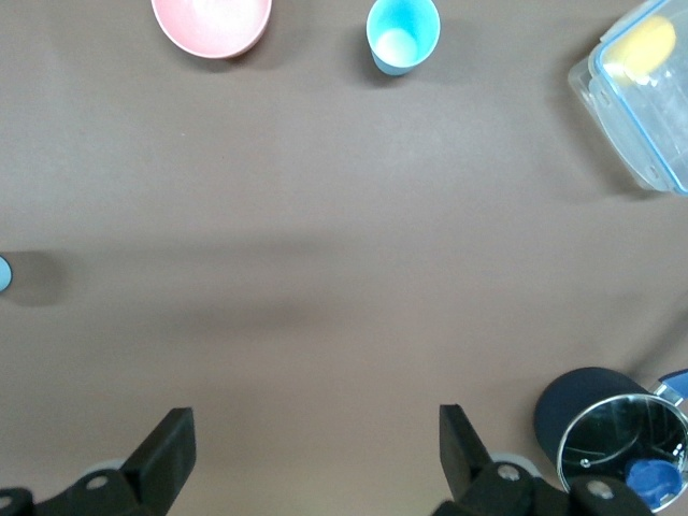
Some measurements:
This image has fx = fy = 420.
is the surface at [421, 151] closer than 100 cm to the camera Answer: Yes
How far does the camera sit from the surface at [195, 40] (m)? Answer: 0.490
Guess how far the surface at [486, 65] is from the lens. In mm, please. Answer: 509
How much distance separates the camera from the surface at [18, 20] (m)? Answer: 0.511
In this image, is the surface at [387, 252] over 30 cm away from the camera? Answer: Yes
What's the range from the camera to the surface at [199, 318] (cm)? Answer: 58.1
